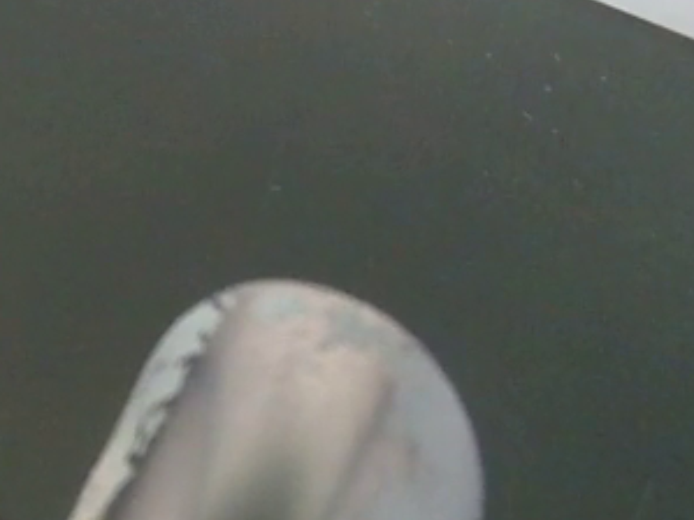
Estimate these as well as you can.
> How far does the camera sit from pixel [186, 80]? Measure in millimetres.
453 millimetres
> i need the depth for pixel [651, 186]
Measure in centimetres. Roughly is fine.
49 centimetres
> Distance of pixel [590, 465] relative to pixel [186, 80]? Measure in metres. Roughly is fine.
0.23 metres
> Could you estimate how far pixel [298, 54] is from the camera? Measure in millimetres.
484 millimetres
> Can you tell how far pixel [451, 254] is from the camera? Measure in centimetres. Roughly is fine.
44 centimetres
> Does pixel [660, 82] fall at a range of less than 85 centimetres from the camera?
Yep
